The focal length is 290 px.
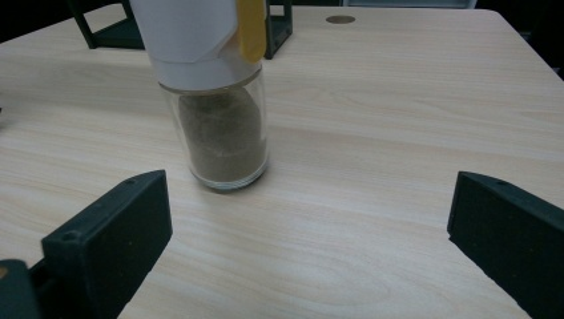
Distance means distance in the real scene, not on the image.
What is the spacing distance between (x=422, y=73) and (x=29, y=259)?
0.340 metres

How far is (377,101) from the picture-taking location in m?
0.255

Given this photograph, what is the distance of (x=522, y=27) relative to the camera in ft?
5.464

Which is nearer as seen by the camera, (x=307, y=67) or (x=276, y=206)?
(x=276, y=206)

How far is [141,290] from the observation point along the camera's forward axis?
5.32 inches

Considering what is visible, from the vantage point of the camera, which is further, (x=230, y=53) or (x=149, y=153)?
(x=149, y=153)

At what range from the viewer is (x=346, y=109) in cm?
24.9

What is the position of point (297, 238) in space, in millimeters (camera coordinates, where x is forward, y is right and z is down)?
(153, 9, 42)

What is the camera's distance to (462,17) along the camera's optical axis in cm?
42.5

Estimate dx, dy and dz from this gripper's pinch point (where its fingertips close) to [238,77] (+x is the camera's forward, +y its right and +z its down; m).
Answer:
(0.021, -0.028, -0.046)

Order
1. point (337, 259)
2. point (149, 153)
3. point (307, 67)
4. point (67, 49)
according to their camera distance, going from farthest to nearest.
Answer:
point (67, 49) > point (307, 67) > point (149, 153) > point (337, 259)

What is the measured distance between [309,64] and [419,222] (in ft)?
0.732

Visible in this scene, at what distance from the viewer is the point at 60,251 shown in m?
0.052

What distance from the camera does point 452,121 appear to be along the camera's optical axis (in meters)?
0.227

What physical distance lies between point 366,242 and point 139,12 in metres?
0.149

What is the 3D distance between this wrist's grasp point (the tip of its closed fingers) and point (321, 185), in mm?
72

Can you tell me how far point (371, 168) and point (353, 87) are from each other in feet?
0.380

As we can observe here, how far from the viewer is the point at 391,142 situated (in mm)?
211

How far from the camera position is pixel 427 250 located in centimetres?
14.4

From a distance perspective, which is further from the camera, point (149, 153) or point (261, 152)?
point (149, 153)

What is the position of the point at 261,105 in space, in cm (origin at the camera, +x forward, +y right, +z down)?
(15.9, -1.1, -3.0)

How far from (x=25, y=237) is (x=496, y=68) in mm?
413

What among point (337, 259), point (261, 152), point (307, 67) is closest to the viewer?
point (337, 259)

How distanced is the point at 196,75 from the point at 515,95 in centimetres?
27.6

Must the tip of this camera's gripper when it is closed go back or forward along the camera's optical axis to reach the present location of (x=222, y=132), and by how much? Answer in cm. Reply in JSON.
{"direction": "forward", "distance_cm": 3.8}

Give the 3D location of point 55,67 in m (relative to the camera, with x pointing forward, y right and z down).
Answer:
(0.357, -0.281, -0.116)

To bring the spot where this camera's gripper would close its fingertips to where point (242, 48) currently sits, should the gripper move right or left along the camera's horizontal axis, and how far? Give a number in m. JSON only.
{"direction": "left", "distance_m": 0.025}
